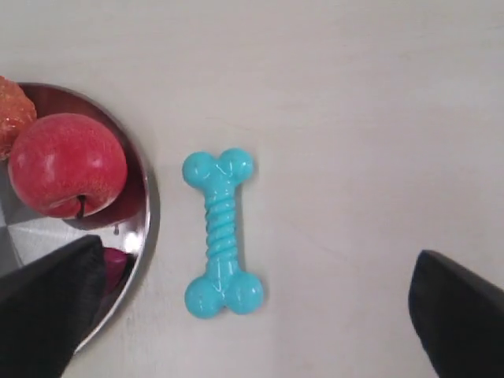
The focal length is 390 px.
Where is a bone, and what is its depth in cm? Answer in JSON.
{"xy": [222, 233], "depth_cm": 30.3}
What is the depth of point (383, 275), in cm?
31.1
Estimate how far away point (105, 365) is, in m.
0.308
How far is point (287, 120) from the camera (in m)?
0.354
